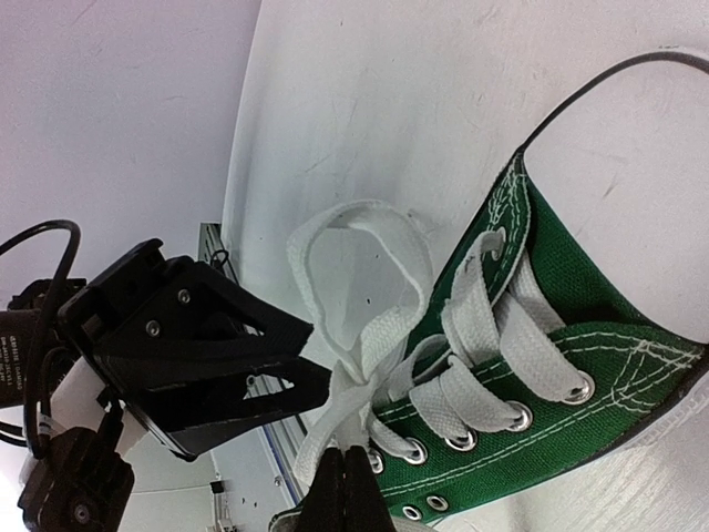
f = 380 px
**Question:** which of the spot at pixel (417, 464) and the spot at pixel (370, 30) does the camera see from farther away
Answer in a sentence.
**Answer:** The spot at pixel (370, 30) is deeper.

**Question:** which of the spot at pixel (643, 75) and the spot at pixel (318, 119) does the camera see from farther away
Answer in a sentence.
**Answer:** The spot at pixel (318, 119) is deeper.

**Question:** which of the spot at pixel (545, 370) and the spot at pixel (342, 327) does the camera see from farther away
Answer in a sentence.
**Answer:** The spot at pixel (342, 327) is deeper.

